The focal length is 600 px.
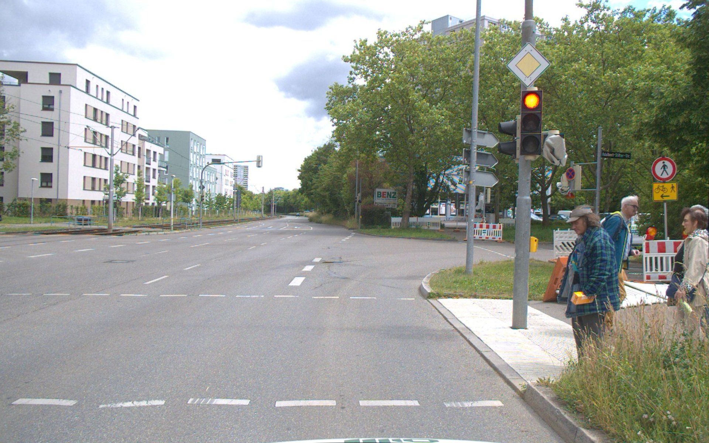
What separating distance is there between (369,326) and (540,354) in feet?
8.63

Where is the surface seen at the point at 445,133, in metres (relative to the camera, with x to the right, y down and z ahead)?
(6.48, -6.09, 45.11)

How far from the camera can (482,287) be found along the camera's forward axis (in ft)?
38.8

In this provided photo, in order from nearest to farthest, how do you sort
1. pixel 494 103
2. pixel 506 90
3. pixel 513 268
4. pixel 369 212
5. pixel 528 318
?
1. pixel 528 318
2. pixel 513 268
3. pixel 506 90
4. pixel 494 103
5. pixel 369 212

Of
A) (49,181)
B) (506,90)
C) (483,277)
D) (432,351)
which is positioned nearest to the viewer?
(432,351)

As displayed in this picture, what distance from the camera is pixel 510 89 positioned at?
37030mm

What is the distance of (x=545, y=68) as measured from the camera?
7850 millimetres

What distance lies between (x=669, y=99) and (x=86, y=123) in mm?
72954

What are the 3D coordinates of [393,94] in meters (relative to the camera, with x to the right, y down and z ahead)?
(2.42, -8.50, 43.07)

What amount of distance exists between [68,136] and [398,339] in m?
72.4

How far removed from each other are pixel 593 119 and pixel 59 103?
60.6m

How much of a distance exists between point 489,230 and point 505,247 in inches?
509

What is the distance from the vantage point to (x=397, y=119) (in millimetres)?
42063

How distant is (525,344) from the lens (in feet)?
23.1

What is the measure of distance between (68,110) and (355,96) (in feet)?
137

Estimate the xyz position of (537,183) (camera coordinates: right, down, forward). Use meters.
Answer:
(17.84, -3.35, 60.20)

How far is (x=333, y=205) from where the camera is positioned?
79.6m

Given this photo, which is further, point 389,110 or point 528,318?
point 389,110

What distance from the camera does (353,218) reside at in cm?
6084

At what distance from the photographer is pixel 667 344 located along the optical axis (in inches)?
174

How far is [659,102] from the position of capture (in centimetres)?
1604

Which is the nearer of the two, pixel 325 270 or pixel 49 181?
pixel 325 270

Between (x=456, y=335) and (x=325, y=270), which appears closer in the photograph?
(x=456, y=335)
